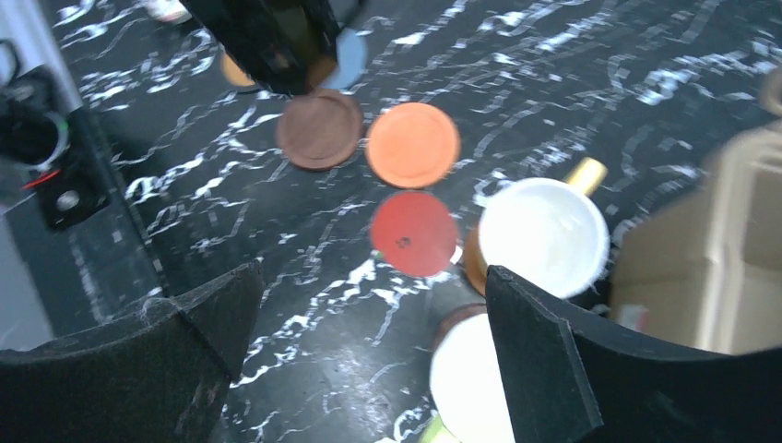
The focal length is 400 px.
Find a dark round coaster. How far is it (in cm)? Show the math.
Location: (321, 120)
Endpoints: (302, 167), (337, 91)
Span in the image = sqrt((337 - 302)^2 + (167 - 91)^2) = 84 px
Physical span: about 8.7 cm
Depth = focal length * physical span / span in the image = 400 * 8.7 / 84 = 41.4 cm
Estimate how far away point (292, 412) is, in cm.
36.5
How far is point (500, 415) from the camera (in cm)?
24.2
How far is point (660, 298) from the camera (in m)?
0.254
